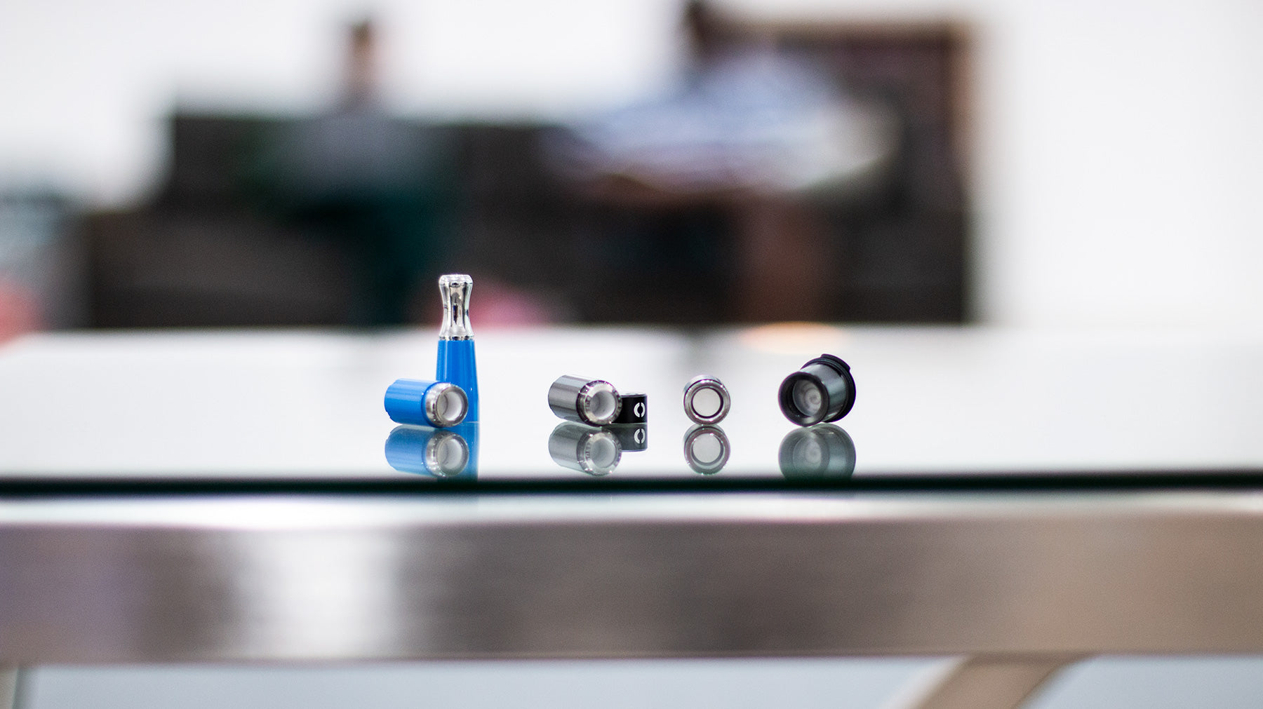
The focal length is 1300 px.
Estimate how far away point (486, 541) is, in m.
0.55
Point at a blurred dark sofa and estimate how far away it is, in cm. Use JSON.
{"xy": [546, 219], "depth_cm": 299.5}
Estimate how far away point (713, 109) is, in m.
3.15
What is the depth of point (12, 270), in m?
2.81
